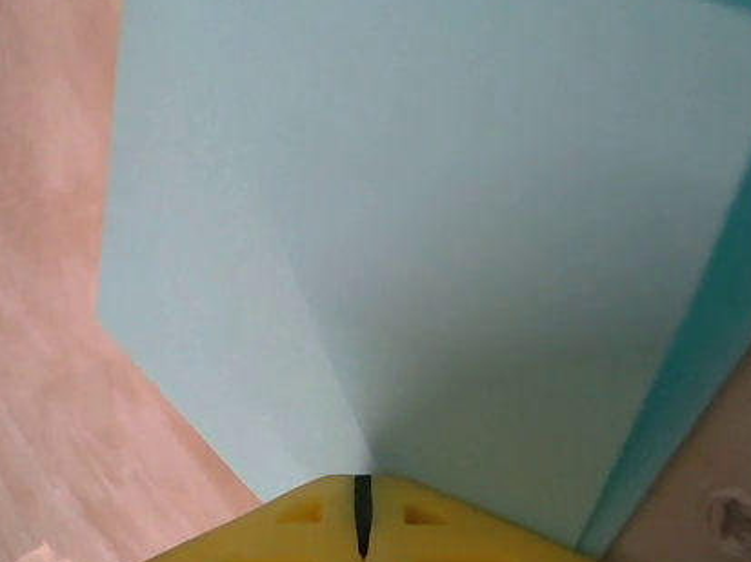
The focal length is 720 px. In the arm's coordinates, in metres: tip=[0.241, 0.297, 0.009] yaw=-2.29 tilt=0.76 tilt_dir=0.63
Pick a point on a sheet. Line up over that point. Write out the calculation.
Sheet: pixel (455, 200)
Where the gripper would land: (381, 507)
Offset right in the image ≈ 0.011 m
Offset up in the image ≈ 0.044 m
Image right, in the arm's axes = (cos(yaw), sin(yaw)) = (cos(-2.29), sin(-2.29)) = (-0.659, -0.752)
Image up, in the arm's axes = (-sin(yaw), cos(yaw)) = (0.752, -0.659)
Move = offset right × image right + offset up × image up = 0.011 × (-0.659, -0.752) + 0.044 × (0.752, -0.659) = (0.026, -0.037) m
Target = tip + move = (0.241, 0.297) + (0.026, -0.037) = (0.267, 0.260) m
Length of the move = √(0.026² + (-0.037)²) = 0.045 m
Lined up already (within 0.02 m)? 0.045 ≥ 0.02, so no
